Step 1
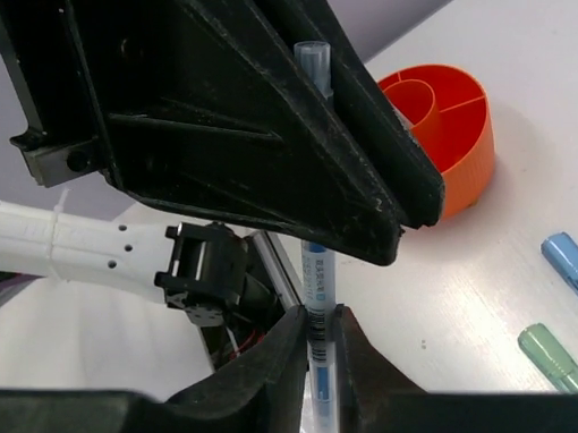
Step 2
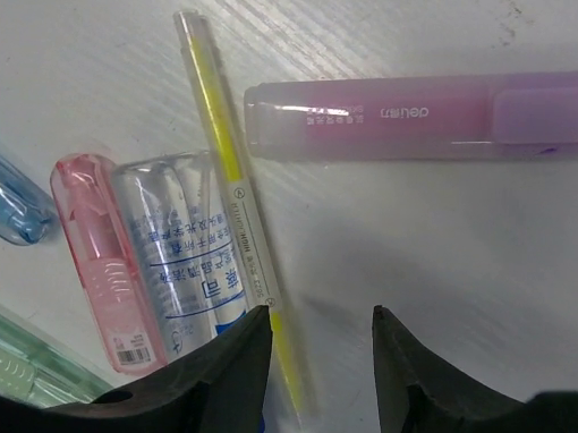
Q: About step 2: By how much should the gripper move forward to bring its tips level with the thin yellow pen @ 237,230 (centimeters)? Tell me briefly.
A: Looks like 2.2cm.
